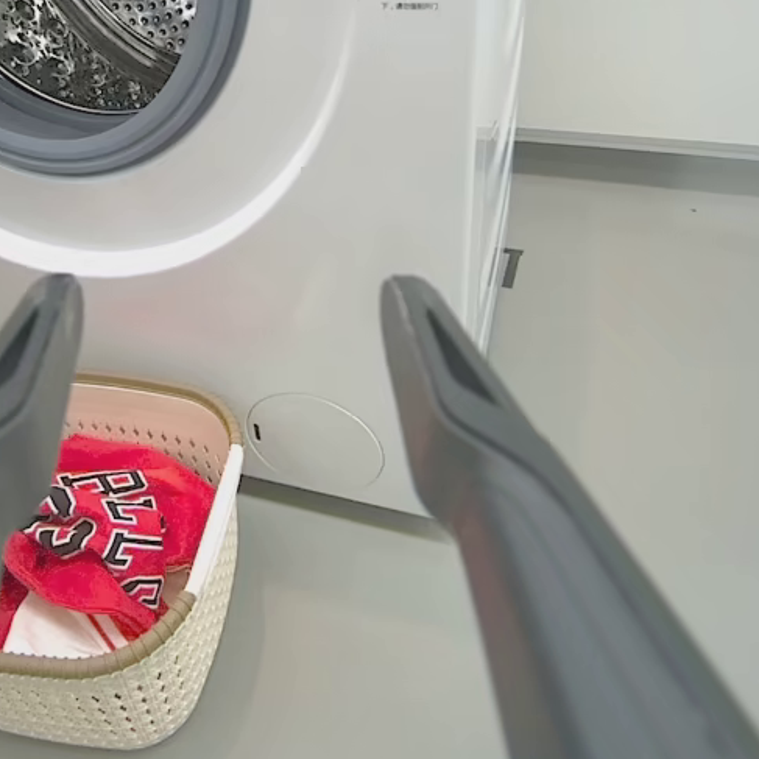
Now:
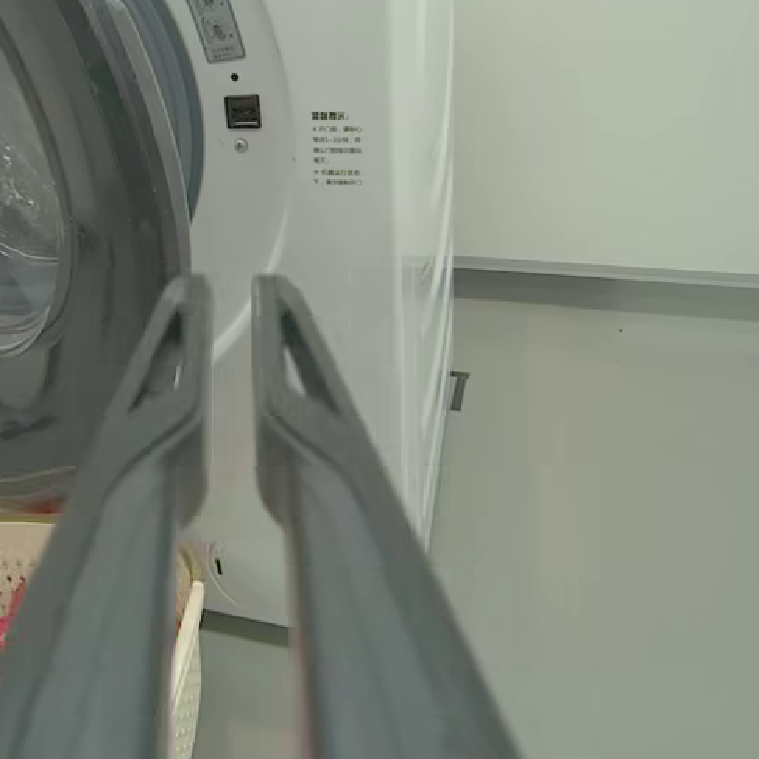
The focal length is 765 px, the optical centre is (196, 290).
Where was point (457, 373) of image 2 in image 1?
[510, 249]
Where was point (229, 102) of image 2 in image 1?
out of view
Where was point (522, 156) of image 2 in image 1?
[600, 14]
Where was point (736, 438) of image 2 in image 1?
out of view
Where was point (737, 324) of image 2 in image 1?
out of view
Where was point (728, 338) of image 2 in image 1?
out of view
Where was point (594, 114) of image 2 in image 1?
out of view
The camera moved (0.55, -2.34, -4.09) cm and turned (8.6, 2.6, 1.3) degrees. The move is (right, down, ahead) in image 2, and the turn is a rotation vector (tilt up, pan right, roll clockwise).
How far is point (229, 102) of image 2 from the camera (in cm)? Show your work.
Match in image 1: out of view, so can't triangulate
Estimated depth ≈ 48.6 cm
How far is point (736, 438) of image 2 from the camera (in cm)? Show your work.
Match in image 1: out of view, so can't triangulate
Estimated depth ≈ 83.7 cm
